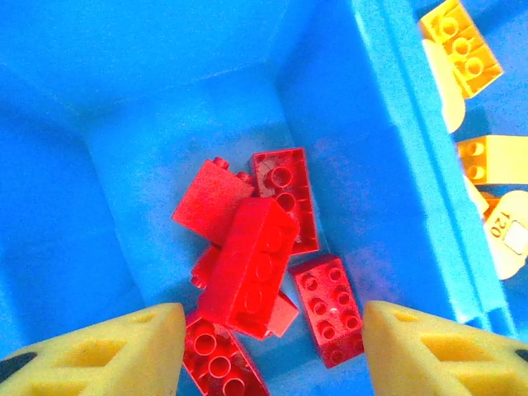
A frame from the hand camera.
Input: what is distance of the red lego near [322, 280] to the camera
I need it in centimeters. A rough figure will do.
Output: 20cm, roughly.
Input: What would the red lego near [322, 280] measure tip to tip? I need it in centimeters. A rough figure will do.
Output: About 7cm, I think.
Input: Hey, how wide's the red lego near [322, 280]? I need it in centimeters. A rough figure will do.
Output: I'd put it at 3cm.
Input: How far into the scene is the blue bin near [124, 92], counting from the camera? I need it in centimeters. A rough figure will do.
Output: Close to 19cm.
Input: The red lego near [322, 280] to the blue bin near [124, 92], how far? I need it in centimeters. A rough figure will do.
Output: Close to 16cm.
